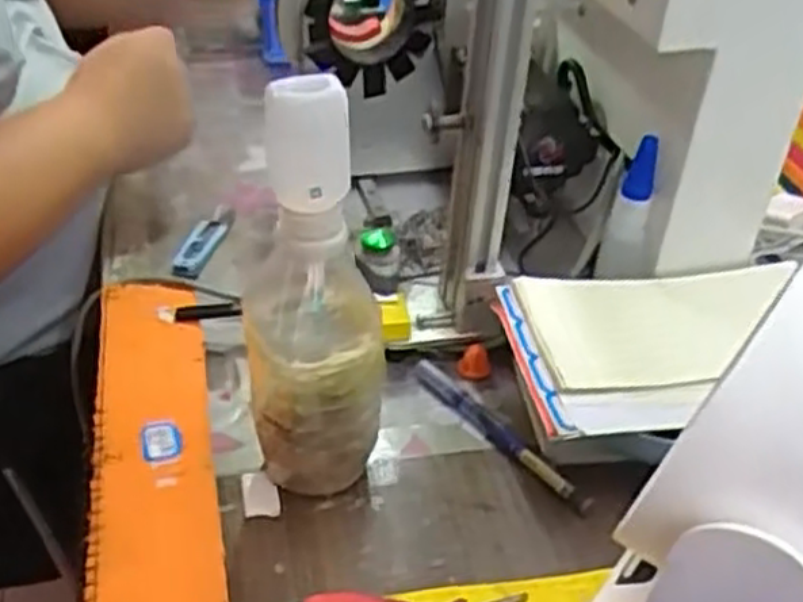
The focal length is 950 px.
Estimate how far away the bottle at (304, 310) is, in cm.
47.1
